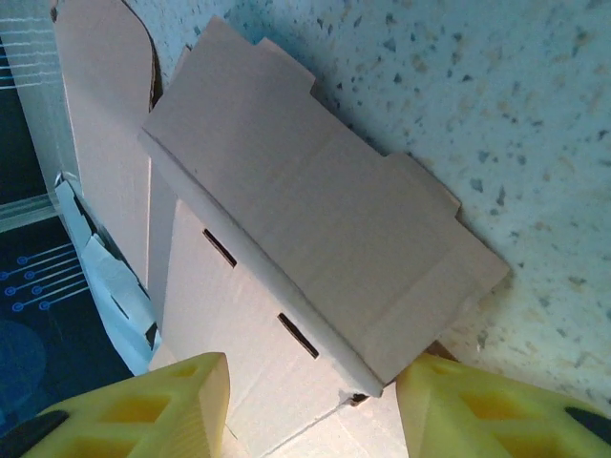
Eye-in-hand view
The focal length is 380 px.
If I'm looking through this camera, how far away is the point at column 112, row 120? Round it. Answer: Around 20 cm.
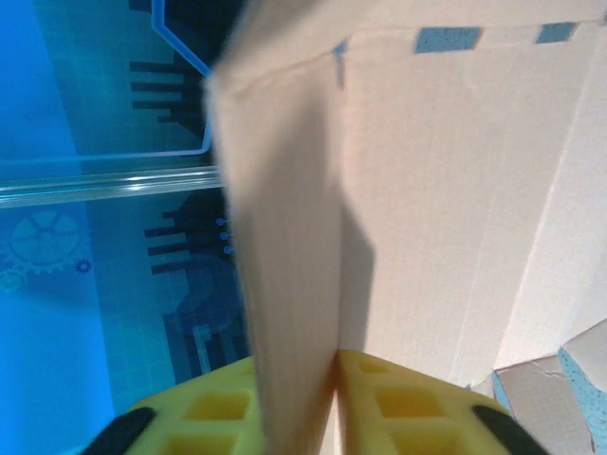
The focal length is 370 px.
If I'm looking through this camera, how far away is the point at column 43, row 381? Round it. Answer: Around 64 cm.
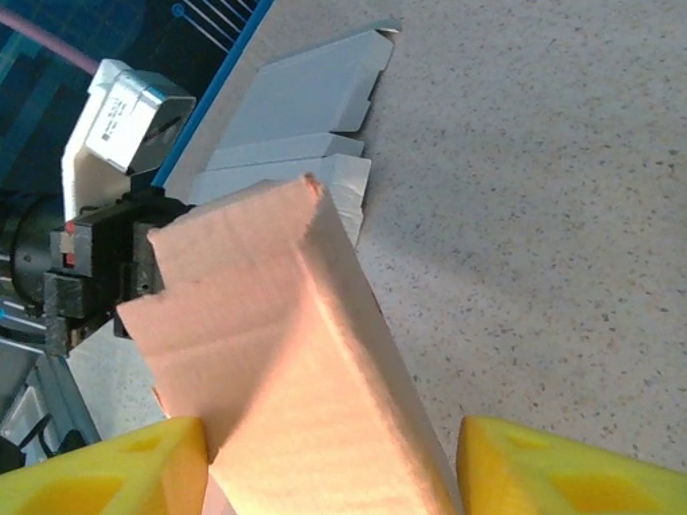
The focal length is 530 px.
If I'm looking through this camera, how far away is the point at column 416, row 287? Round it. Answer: Around 39 cm.
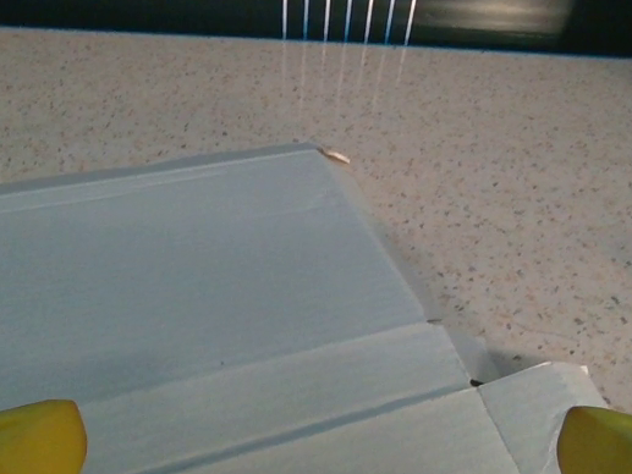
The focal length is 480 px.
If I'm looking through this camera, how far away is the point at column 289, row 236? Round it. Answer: Around 21 cm.
